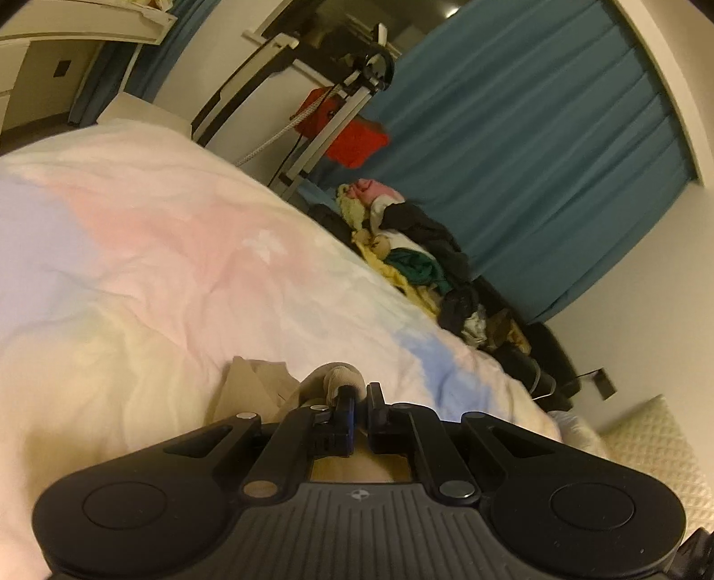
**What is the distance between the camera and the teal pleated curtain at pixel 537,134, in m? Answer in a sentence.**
The distance between the lens and the teal pleated curtain at pixel 537,134 is 1.406 m.

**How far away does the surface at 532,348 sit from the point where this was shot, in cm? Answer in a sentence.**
The distance between the lens and the surface at 532,348 is 179.9 cm.

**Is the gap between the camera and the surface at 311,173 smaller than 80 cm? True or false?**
false

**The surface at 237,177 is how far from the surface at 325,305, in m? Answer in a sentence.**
The distance from the surface at 325,305 to the surface at 237,177 is 0.276 m.

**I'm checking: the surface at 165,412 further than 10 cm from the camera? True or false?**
true

